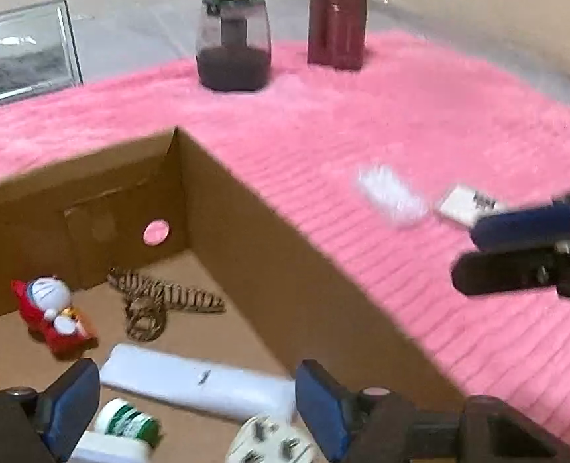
<question>Give the pixel coordinates of the open cardboard box. If something is missing from the image, reply "missing".</question>
<answer>(343, 285)</answer>
<question>Find a dark jar and give the pixel. If something is missing from the image, reply "missing".</question>
<answer>(234, 41)</answer>
<question>In this image, is the point at (298, 39) over 70 in away from the camera? Write 1 for yes and 0 for no.</question>
<answer>0</answer>
